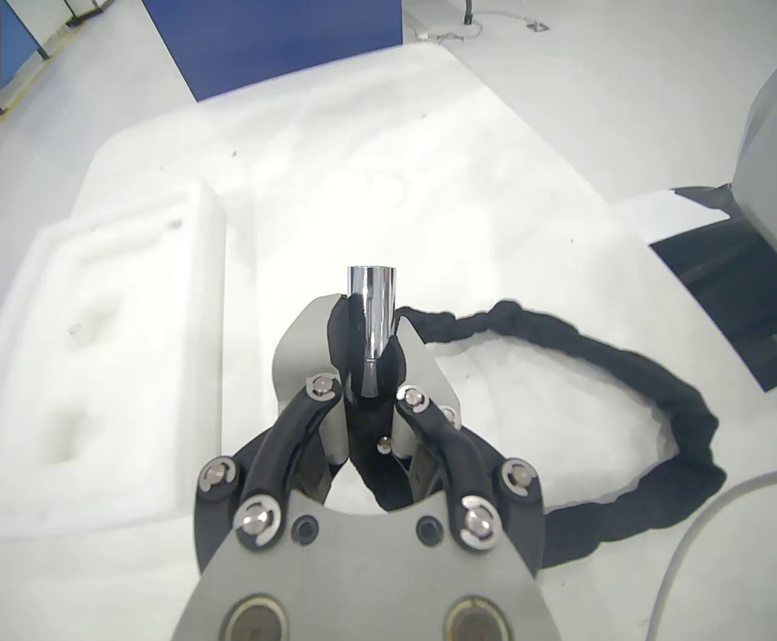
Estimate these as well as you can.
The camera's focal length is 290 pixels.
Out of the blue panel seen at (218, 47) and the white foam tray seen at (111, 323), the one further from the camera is the blue panel.
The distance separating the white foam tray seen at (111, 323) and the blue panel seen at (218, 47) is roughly 52.4cm.
